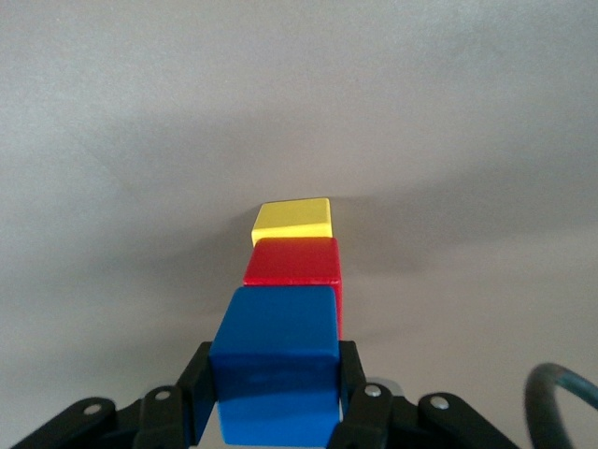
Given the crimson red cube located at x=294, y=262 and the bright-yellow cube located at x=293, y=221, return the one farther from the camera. the bright-yellow cube
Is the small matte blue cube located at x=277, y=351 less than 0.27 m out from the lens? yes
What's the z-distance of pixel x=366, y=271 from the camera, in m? around 0.286 m
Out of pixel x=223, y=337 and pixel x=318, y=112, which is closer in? pixel x=223, y=337
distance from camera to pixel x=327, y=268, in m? around 0.187 m
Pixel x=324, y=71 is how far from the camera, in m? around 0.228 m
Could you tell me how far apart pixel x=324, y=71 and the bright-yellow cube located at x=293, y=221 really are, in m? around 0.097 m
